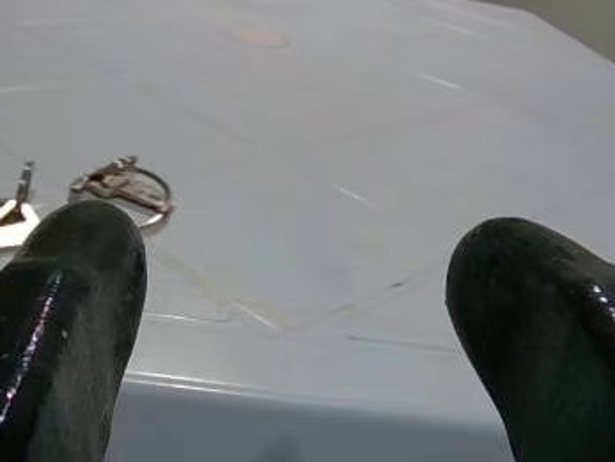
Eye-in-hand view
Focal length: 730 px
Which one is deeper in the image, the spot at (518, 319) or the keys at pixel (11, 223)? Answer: the keys at pixel (11, 223)
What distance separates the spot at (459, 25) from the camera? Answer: roughly 0.783 m
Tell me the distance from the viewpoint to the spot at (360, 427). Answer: roughly 0.239 m
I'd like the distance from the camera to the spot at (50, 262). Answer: roughly 0.077 m
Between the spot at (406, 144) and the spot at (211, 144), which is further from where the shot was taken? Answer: the spot at (406, 144)
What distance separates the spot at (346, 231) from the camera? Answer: roughly 0.319 m
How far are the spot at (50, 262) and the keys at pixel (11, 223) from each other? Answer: roughly 0.201 m
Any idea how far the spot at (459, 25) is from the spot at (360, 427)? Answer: roughly 0.632 m
